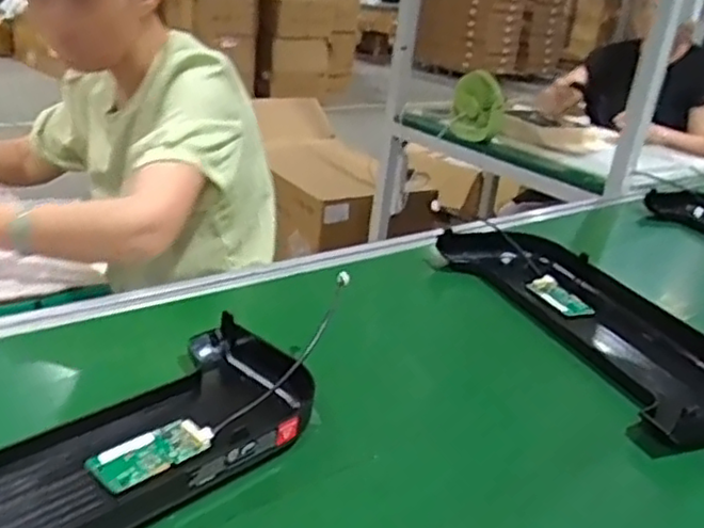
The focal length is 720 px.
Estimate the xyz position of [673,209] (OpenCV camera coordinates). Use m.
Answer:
(0.630, -0.106, 1.427)

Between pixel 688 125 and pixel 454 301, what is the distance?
1.497 meters

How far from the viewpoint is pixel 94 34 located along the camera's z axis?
0.967 meters

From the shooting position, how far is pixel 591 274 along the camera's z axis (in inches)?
40.87

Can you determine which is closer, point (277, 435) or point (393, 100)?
point (277, 435)

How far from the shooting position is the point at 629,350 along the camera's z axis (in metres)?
0.901

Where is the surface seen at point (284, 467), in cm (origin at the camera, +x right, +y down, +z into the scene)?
(-5.9, 17.7, 62.2)

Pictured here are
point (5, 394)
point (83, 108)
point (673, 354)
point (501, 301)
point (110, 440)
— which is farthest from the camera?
point (83, 108)

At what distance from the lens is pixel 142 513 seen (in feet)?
1.754

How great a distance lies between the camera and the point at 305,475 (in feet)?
2.060

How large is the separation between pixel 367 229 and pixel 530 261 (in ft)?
4.075

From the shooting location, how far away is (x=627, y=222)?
1505mm

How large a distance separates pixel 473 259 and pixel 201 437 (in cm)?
60.1

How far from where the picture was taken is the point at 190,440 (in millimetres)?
633

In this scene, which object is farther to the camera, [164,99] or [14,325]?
[164,99]

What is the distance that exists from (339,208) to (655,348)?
59.41 inches

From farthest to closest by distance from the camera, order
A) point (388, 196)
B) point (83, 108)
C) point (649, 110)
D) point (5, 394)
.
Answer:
point (388, 196), point (649, 110), point (83, 108), point (5, 394)

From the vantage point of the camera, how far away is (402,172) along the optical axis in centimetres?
224.5

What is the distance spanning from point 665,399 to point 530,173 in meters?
1.052

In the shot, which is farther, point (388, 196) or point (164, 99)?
point (388, 196)

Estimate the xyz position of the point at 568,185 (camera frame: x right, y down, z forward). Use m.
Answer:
(0.504, -0.184, 1.699)

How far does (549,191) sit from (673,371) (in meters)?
0.973

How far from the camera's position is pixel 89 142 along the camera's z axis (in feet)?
3.947
